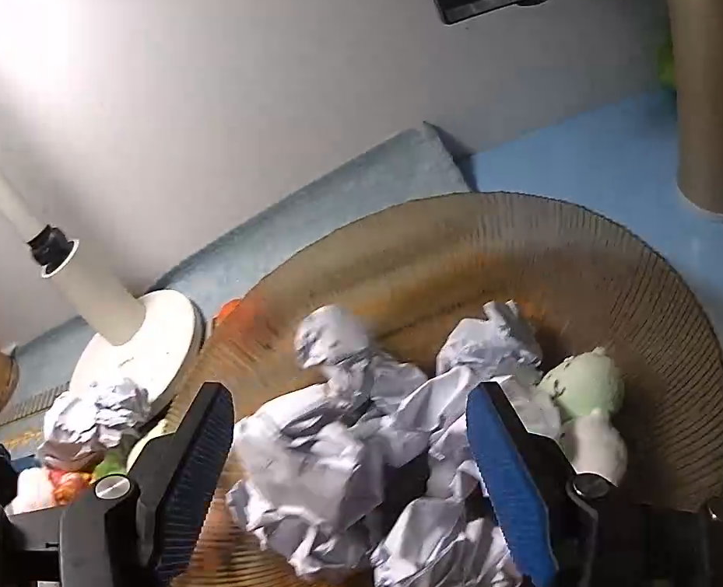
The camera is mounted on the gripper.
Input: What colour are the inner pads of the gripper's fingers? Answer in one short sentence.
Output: The inner pads are blue.
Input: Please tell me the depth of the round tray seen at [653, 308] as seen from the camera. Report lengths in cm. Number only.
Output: 18.9
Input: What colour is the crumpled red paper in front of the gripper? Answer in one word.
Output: White
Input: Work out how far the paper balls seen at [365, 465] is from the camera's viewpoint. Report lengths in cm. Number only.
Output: 19.6
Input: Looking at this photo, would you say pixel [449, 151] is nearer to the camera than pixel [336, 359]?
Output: no
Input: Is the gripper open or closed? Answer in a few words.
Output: It is open.
